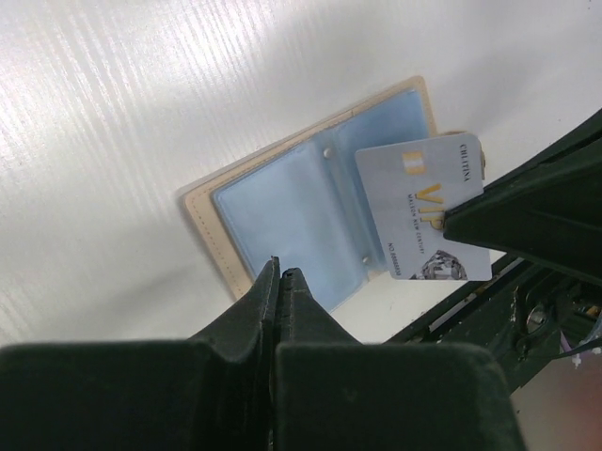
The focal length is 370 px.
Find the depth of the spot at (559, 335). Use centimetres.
37.2 centimetres.
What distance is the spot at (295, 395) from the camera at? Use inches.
1.2 inches.
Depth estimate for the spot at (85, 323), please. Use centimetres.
16.4 centimetres.
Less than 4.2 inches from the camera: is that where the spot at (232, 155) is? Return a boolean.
False
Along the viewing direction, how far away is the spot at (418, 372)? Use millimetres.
32 millimetres.
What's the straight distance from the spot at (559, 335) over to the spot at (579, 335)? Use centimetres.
4.0 centimetres.
